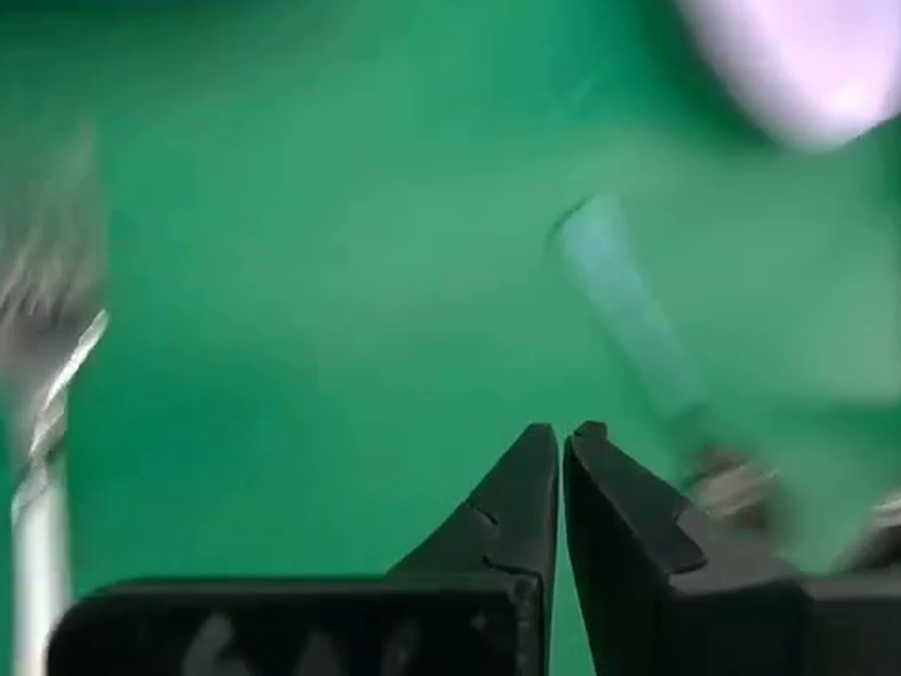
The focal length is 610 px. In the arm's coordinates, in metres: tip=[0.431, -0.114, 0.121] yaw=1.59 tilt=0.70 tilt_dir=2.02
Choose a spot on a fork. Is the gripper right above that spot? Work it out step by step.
Fork: at (25, 199)
Going straight down, the gripper lands at: (332, 383)
Gap right in the image ≈ -0.077 m
Gap up in the image ≈ 0.051 m
Image right, in the arm's axes = (cos(yaw), sin(yaw)) = (cos(1.59), sin(1.59)) = (-0.019, 1.000)
Image up, in the arm's axes = (-sin(yaw), cos(yaw)) = (-1.000, -0.019)
Move = gap right × image right + gap up × image up = -0.077 × (-0.019, 1.000) + 0.051 × (-1.000, -0.019) = (-0.050, -0.078) m
New position = tip + move = (0.431, -0.114) + (-0.050, -0.078) = (0.381, -0.192) m
Distance to move = √((-0.050)² + (-0.078)²) = 0.093 m
Lined up (within 0.02 m)? 0.093 ≥ 0.02, so no
